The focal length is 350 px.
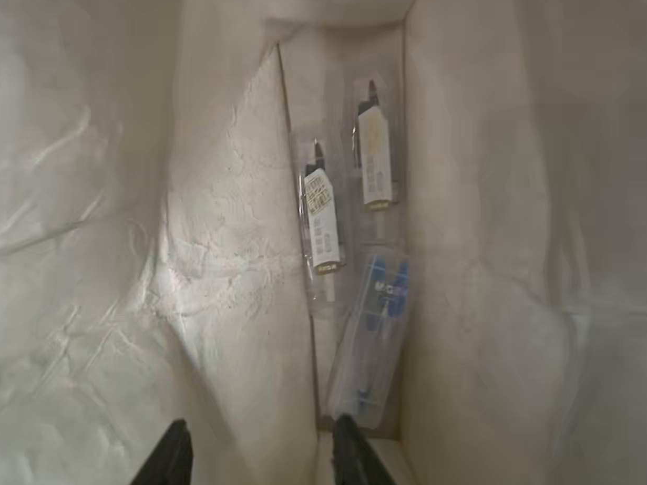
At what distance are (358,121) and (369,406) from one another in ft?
0.68

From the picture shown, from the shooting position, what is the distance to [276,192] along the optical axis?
0.24m

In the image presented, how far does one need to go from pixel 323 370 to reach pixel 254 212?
0.422 ft

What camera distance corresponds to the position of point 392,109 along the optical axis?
0.891ft

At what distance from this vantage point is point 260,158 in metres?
0.24

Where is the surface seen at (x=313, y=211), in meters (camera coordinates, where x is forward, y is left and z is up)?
(0.262, 0.010, 0.021)

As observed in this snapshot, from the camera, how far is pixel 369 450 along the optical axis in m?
0.09

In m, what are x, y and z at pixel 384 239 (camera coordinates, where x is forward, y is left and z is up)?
(0.284, -0.044, 0.002)

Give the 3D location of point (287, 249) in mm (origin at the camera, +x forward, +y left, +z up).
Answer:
(252, 28, -4)

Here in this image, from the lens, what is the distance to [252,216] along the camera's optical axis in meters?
0.23

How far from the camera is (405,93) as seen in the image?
27.3 cm

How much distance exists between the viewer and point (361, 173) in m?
0.27

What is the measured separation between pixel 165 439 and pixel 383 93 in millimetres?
251

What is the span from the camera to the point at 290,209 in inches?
10.00

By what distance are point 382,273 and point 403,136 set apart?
0.10 meters

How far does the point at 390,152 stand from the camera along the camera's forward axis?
273mm

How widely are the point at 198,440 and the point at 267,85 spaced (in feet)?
0.70
